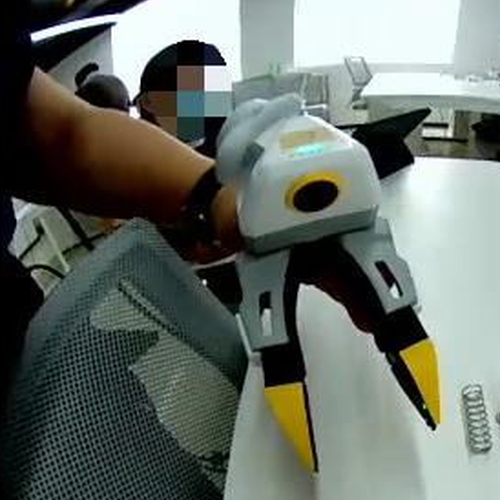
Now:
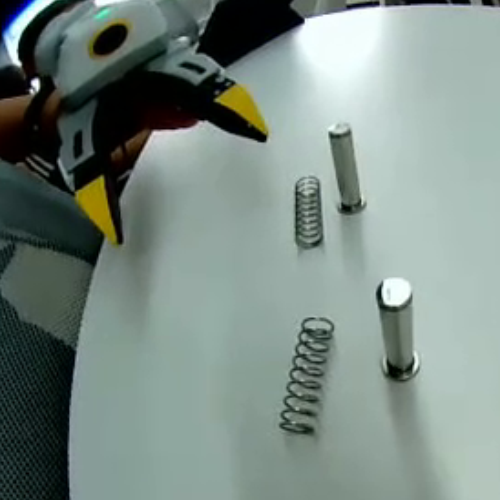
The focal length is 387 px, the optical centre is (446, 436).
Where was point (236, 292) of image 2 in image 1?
[416, 479]
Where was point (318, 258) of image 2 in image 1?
[486, 464]
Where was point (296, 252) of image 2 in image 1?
[467, 455]
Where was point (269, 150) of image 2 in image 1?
hidden
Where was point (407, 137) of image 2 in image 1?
out of view
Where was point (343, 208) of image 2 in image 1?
out of view
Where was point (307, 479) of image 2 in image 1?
out of view
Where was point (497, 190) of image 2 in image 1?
out of view
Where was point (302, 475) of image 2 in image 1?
out of view
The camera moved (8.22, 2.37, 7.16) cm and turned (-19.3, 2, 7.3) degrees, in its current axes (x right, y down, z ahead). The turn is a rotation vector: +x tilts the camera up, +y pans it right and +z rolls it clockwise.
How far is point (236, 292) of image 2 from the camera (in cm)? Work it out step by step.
Match in image 1: (416, 479)
Lens distortion: too large to triangulate
Estimated depth: about 17.4 cm
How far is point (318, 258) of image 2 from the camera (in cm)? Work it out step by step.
Match in image 1: (486, 464)
Lens distortion: too large to triangulate
Estimated depth: about 18.1 cm
